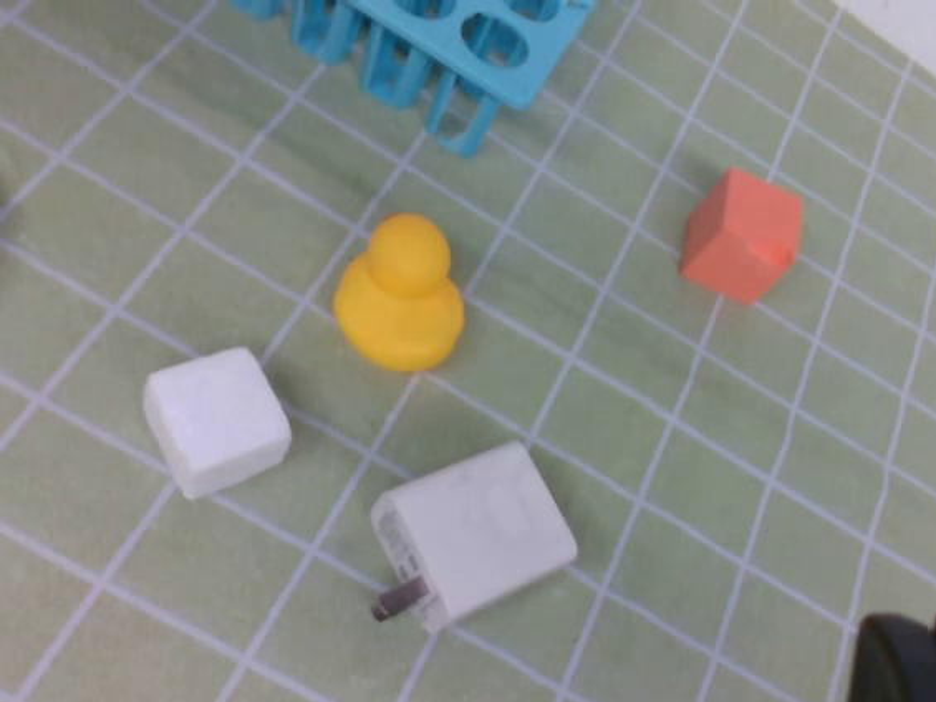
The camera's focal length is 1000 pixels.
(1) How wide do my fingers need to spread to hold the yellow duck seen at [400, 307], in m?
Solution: Just about 0.045 meters.
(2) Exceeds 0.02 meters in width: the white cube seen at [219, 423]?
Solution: Yes
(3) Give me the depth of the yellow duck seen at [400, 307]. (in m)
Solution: The camera is 0.350 meters from the yellow duck seen at [400, 307].
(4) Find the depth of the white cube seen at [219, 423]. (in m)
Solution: 0.305 meters, roughly.
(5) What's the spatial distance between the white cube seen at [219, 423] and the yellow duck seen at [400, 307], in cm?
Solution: Around 7.8 centimeters.
